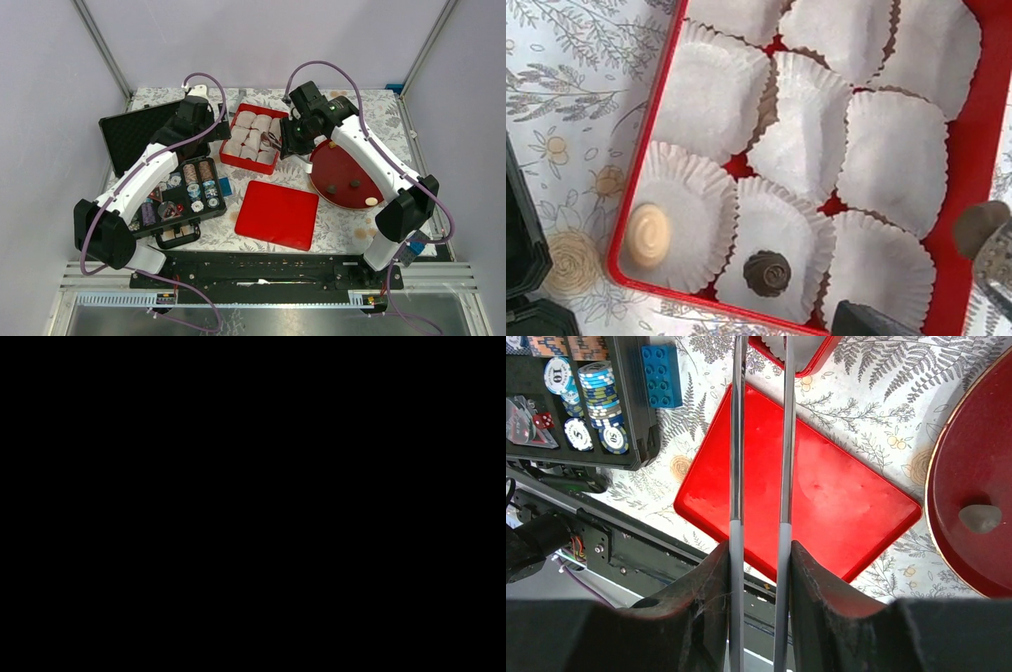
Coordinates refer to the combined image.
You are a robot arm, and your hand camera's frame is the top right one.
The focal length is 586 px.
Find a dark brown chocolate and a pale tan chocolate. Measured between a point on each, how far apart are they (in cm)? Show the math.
Dark brown chocolate: pixel (767, 272), depth ~ 35.2 cm
Pale tan chocolate: pixel (650, 232), depth ~ 34.3 cm
Difference across the image ~ 7.4 cm
Depth difference = 35.2 - 34.3 = 0.9 cm
Total distance = sqrt(difference across the image**2 + depth difference**2) = sqrt(7.4**2 + 0.9**2) = 7.5 cm
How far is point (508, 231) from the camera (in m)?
0.289
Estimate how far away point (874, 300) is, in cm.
37.7
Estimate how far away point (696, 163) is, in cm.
34.2
